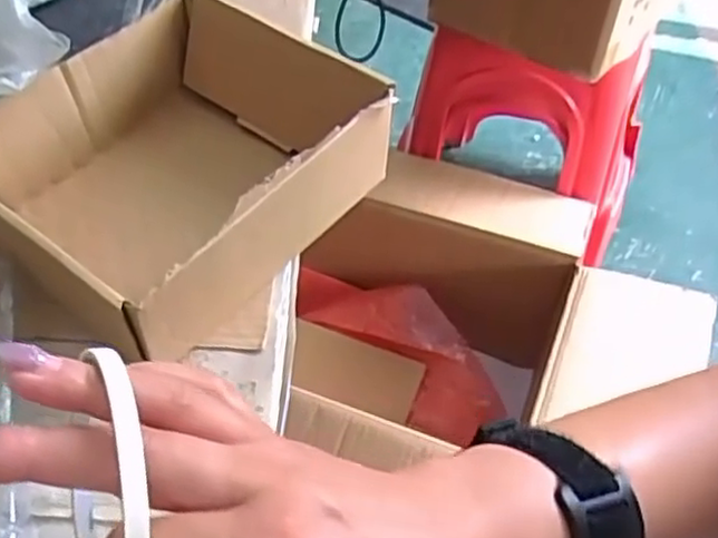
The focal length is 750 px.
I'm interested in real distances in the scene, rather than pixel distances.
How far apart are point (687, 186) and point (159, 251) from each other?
1.250 metres

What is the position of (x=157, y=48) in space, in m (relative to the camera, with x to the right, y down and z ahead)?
(-0.134, -0.145, 0.496)

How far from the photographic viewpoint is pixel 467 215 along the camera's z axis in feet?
3.589

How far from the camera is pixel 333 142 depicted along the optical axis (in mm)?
413

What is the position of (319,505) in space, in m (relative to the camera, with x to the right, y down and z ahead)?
(-0.011, 0.067, 0.210)

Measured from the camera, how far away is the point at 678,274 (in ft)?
4.561

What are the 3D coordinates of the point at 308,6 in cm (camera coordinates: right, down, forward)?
(-4.5, -21.6, 64.0)

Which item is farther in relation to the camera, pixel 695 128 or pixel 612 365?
pixel 695 128

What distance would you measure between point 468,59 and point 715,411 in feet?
2.632

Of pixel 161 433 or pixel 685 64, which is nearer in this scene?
pixel 161 433

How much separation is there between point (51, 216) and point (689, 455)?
373 millimetres

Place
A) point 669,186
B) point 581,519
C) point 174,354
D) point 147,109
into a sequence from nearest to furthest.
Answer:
point 581,519 → point 174,354 → point 147,109 → point 669,186

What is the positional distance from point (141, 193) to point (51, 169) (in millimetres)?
60

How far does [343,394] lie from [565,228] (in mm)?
399

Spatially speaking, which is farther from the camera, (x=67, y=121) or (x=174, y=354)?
(x=67, y=121)

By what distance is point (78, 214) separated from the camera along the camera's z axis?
467 mm

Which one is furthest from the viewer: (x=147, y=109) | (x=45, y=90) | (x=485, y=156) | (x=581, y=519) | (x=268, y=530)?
(x=485, y=156)

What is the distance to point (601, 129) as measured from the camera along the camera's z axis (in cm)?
109.3

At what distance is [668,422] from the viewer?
324mm

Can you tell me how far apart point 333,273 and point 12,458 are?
101.7 cm

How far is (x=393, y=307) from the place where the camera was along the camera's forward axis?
1.144 meters

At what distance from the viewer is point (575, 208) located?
1147 mm

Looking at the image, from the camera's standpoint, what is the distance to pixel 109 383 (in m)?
0.201
